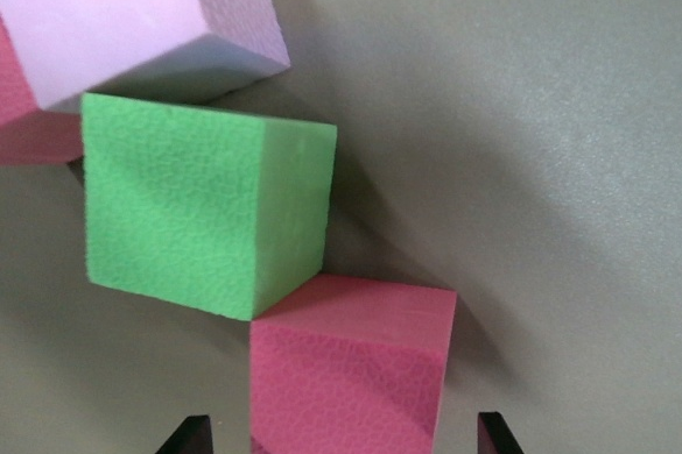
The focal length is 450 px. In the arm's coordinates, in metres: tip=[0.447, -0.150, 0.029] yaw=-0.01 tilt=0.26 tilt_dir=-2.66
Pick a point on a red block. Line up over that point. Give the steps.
Red block: at (350, 395)
Where the gripper would land: (346, 420)
Gap right in the picture: about 0.009 m
Gap up in the picture: about 0.026 m
Picture right, in the arm's axes = (cos(yaw), sin(yaw)) = (cos(-0.01), sin(-0.01)) = (1.000, -0.010)
Picture up, in the arm's axes = (-sin(yaw), cos(yaw)) = (0.010, 1.000)
Move = gap right * picture right + gap up * picture up = 0.009 * (1.000, -0.010) + 0.026 * (0.010, 1.000) = (0.009, 0.026) m
Target = tip + move = (0.447, -0.150) + (0.009, 0.026) = (0.456, -0.124) m
Distance to move = sqrt(0.009^2 + 0.026^2) = 0.028 m
Lined up before the move (within 0.02 m)? 0.028 >= 0.02, so no
